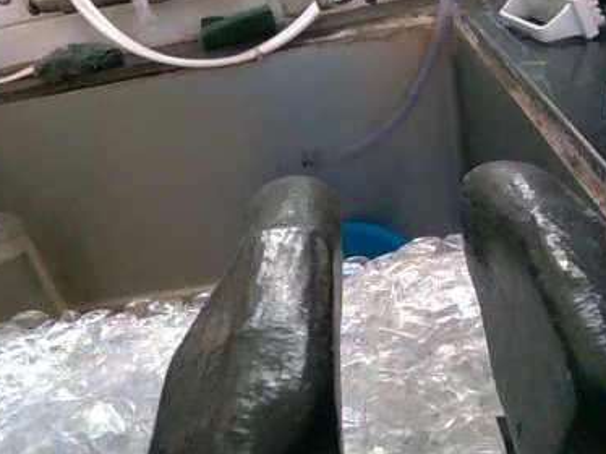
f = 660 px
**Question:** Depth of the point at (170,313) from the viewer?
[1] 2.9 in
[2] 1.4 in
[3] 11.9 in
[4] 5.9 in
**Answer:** 4

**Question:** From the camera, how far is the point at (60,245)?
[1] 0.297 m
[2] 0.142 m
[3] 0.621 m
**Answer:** 3

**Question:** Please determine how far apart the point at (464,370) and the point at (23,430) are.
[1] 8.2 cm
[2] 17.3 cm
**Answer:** 1

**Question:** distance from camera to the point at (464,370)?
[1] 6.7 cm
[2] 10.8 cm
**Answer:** 2

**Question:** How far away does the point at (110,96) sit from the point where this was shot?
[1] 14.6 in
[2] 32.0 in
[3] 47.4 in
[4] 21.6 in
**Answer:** 4

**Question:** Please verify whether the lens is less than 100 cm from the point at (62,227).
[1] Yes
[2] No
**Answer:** 1

